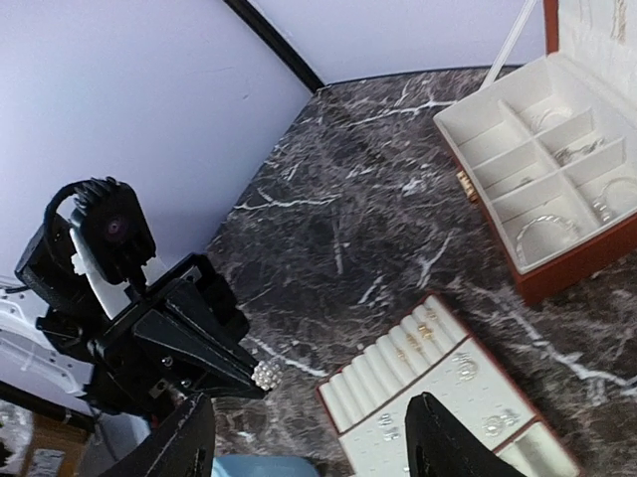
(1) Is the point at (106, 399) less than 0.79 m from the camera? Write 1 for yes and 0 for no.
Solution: 1
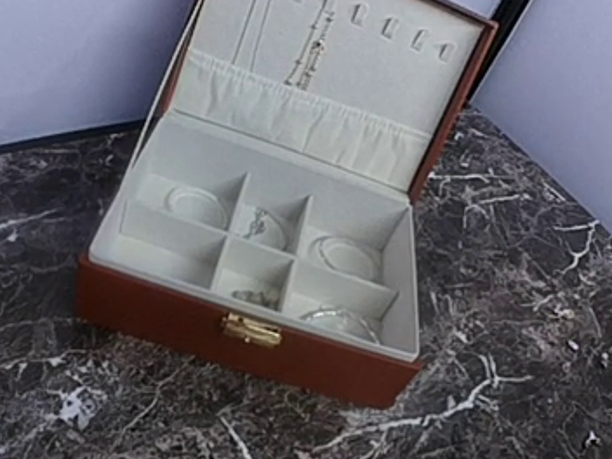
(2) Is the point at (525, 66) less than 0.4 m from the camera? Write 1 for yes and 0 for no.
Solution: 0
